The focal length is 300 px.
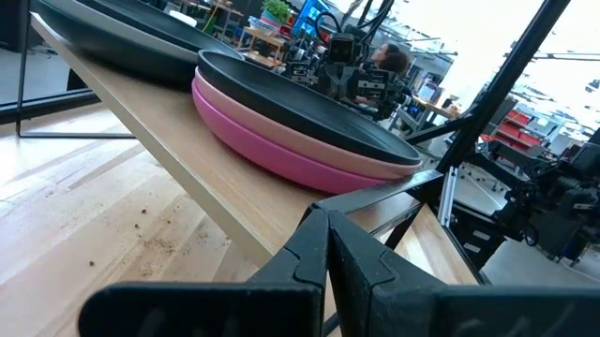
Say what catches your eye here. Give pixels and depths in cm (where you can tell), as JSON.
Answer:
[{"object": "dark plate", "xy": [300, 104]}, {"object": "magenta plate", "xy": [273, 154], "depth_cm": 19.6}]

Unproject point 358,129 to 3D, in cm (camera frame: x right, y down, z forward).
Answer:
(6.0, -4.4, 32.3)

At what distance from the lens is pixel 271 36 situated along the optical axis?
212.3 centimetres

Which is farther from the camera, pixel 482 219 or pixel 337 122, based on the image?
pixel 482 219

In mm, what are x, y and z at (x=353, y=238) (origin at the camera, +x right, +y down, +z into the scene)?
(14, 18, 80)

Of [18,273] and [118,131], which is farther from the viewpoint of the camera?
[118,131]

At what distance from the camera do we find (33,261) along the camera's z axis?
0.245 m

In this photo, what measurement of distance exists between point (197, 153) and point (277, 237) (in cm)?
8.5

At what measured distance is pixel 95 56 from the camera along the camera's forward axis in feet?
0.877

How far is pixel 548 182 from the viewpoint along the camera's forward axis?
774 millimetres

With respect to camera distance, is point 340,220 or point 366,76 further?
point 366,76

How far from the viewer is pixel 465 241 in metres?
0.851

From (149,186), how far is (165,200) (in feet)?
0.110

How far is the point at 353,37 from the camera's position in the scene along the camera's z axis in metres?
0.573

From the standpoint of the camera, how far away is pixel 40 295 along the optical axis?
0.738ft

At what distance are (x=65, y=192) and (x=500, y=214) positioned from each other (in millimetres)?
987

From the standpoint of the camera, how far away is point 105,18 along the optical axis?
0.765 ft

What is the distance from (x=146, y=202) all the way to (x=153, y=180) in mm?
55
